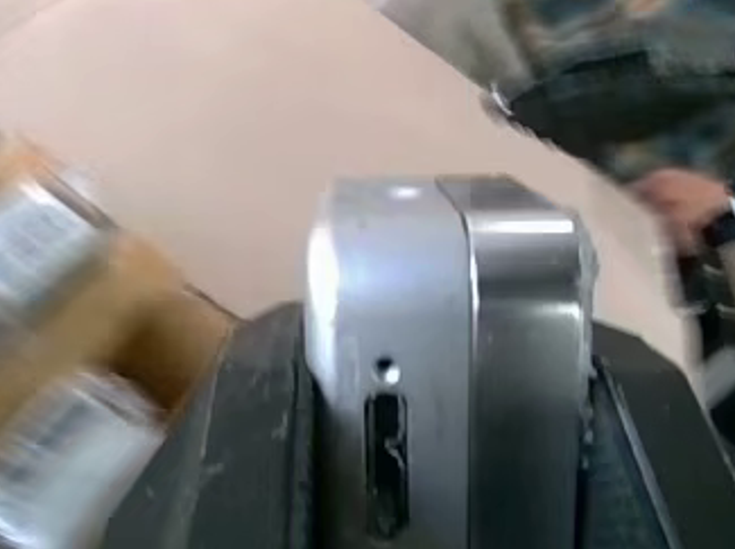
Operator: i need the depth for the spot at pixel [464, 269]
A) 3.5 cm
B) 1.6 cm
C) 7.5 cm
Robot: C) 7.5 cm
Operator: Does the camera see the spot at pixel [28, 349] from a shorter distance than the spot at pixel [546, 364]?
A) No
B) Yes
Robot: A) No
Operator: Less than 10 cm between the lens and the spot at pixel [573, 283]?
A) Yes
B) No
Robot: A) Yes
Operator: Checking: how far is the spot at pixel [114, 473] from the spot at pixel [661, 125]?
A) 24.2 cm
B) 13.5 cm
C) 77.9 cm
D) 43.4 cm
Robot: B) 13.5 cm
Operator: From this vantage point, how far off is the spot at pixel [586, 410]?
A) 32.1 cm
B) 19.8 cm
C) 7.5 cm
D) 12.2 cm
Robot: C) 7.5 cm
